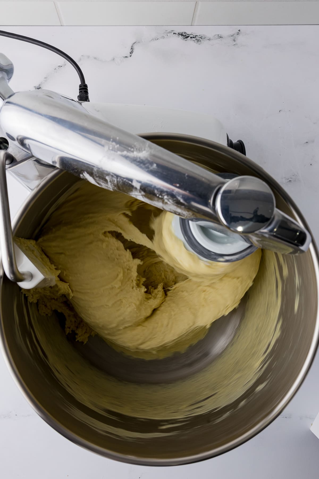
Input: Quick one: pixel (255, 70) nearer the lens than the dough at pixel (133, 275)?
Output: no
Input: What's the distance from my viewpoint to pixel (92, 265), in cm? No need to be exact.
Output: approximately 40 centimeters
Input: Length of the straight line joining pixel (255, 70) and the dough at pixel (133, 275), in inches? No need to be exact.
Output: approximately 12 inches
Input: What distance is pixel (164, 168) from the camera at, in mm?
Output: approximately 264 millimeters
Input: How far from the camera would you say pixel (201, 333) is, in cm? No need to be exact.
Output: approximately 44 centimeters
